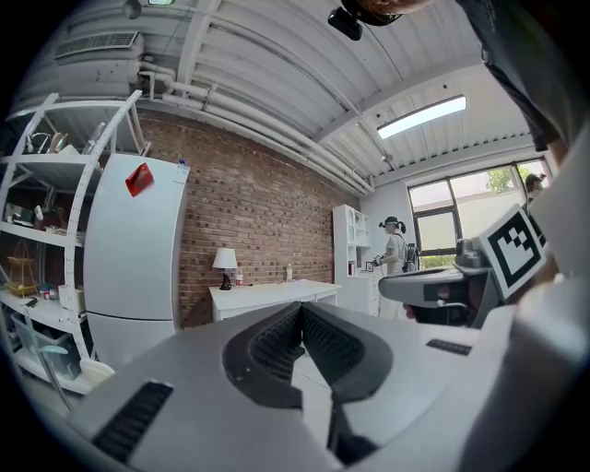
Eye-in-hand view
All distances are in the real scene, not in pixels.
Straight-line distance, the spot at (264, 252) to the spot at (262, 279): thirty-one centimetres.
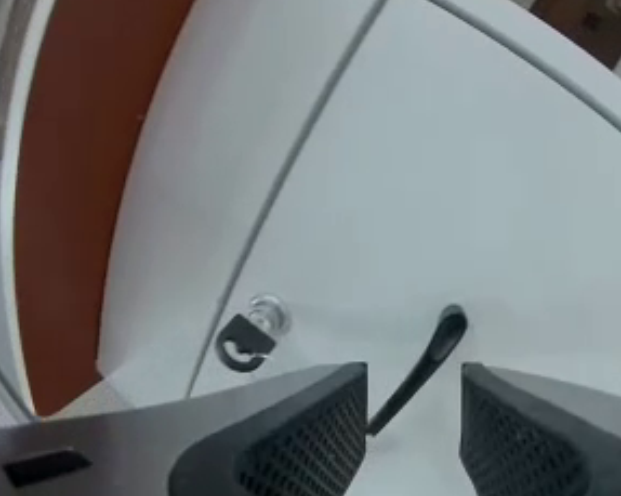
Straight-line distance, the spot at (572, 206) to the spot at (442, 269): five centimetres.
